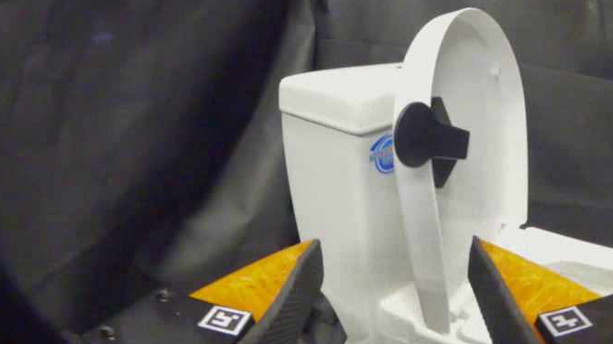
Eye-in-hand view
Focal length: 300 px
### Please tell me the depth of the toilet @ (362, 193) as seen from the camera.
That's 27.9 cm.

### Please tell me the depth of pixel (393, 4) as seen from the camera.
That's 54.6 cm.

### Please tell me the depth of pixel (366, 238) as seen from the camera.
That's 31.1 cm.

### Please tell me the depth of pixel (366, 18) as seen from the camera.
That's 58.7 cm.

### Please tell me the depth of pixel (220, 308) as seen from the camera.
That's 8.9 cm.

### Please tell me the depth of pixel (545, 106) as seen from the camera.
That's 47.9 cm.

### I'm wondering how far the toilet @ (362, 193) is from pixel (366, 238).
Estimated: 6.7 cm.

